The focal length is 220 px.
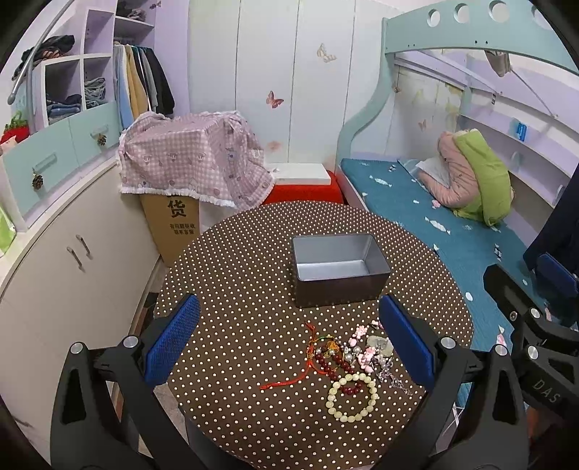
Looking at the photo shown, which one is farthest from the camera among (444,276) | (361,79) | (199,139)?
(361,79)

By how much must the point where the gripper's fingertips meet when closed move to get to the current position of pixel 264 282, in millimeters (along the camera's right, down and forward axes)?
(-42, 49, 237)

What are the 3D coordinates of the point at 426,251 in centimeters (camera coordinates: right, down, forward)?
(31.1, 4.1, 43.4)

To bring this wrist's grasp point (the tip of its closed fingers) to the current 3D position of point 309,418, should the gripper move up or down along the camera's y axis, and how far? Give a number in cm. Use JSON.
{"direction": "down", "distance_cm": 18.6}

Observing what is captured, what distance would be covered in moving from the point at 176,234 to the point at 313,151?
1.141 meters

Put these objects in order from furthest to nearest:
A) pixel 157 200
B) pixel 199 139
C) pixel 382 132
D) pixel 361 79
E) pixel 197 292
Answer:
pixel 382 132 > pixel 361 79 > pixel 157 200 > pixel 199 139 > pixel 197 292

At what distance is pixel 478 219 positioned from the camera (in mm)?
1044

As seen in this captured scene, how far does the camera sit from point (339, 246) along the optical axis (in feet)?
1.246

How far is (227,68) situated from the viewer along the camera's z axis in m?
1.167

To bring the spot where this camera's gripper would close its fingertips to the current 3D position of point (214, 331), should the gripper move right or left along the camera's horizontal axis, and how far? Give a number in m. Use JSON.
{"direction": "left", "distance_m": 0.109}

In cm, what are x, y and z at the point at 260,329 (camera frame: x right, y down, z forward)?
(-4.2, 14.0, 29.7)

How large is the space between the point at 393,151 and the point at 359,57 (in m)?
0.820

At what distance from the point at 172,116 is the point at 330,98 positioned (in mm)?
1126

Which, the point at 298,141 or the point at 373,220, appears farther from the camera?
the point at 298,141

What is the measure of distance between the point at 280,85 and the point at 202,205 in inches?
39.45

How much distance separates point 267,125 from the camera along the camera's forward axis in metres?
1.468

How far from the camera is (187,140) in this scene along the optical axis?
81.8cm

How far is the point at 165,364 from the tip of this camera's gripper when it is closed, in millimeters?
83

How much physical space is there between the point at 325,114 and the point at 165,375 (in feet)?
5.511

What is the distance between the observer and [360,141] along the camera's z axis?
5.127ft

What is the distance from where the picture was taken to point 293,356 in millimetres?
266

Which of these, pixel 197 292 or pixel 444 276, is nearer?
pixel 197 292

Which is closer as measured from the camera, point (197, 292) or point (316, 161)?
point (197, 292)

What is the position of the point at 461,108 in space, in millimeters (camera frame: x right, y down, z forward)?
(1528, -1109, 1286)

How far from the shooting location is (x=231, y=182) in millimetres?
1293

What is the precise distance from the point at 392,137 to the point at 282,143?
0.895m

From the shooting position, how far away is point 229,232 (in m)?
0.470
